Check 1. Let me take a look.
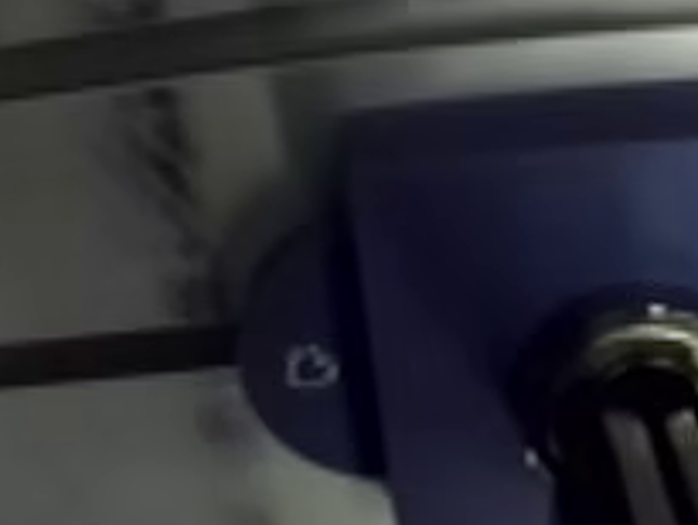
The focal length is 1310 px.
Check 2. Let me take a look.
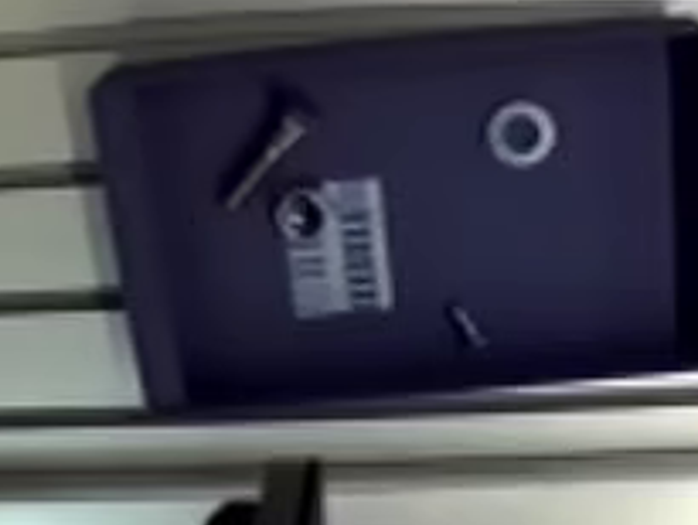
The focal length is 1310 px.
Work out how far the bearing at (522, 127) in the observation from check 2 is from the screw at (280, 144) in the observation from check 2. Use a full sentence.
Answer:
The distance separating the bearing at (522, 127) in the observation from check 2 and the screw at (280, 144) in the observation from check 2 is roughly 8.4 centimetres.
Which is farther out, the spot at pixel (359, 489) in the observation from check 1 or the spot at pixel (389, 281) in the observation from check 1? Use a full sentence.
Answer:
Ranking the spot at pixel (359, 489) in the observation from check 1 and the spot at pixel (389, 281) in the observation from check 1 by depth, the farther comes out as the spot at pixel (359, 489) in the observation from check 1.
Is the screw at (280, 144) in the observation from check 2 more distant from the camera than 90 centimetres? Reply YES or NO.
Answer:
NO
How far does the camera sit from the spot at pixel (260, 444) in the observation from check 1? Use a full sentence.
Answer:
The image puts the spot at pixel (260, 444) in the observation from check 1 at a depth of 22.0 centimetres.
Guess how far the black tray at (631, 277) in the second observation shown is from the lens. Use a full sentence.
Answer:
Along the camera's viewing axis, the black tray at (631, 277) in the second observation shown is 47.4 centimetres out.
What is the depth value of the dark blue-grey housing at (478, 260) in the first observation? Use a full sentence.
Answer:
In camera coordinates, the dark blue-grey housing at (478, 260) in the first observation has a depth of 17.6 centimetres.
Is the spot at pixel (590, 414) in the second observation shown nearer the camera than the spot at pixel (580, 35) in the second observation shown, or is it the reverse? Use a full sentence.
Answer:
Looking at the spot at pixel (590, 414) in the second observation shown and the spot at pixel (580, 35) in the second observation shown, what sits nearer the lens is the spot at pixel (580, 35) in the second observation shown.
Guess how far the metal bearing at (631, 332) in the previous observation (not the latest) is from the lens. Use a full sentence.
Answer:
The metal bearing at (631, 332) in the previous observation (not the latest) is at a depth of 17.3 centimetres.
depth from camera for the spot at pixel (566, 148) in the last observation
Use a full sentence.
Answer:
The spot at pixel (566, 148) in the last observation sits 45.8 centimetres from the camera.
